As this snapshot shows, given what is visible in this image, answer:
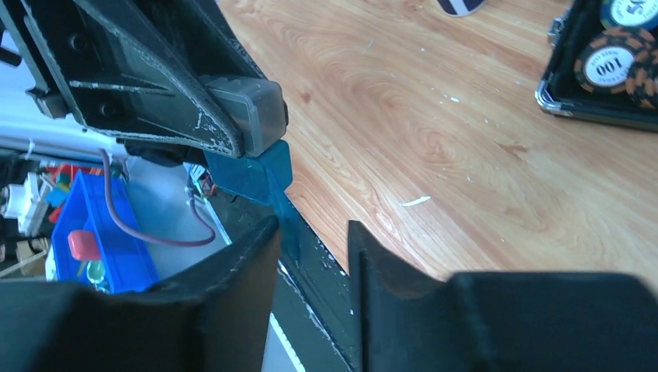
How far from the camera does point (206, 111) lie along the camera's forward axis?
0.13 m

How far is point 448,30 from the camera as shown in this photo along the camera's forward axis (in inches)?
13.19

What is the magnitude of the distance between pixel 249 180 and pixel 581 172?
0.25m

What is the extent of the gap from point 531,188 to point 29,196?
1443 millimetres

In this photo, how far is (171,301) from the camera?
0.165ft

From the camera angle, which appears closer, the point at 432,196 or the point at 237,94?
the point at 237,94

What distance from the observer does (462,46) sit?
0.32 meters

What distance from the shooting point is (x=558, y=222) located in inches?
10.12

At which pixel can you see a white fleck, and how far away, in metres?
(416, 201), 0.332 metres

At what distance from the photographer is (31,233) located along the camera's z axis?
46.38 inches

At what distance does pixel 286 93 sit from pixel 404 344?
1.485 feet

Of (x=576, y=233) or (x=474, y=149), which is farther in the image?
(x=474, y=149)

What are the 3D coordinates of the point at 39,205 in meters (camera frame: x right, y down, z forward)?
(-0.977, 0.074, 1.127)

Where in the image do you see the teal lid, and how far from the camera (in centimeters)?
(259,177), 15.0 centimeters

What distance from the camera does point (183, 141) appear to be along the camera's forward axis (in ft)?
0.49

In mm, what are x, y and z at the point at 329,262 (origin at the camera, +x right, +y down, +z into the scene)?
(4, 91, 386)

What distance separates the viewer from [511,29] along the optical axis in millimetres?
298

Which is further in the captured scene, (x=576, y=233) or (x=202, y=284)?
(x=576, y=233)

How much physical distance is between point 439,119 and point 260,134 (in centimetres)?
24.2
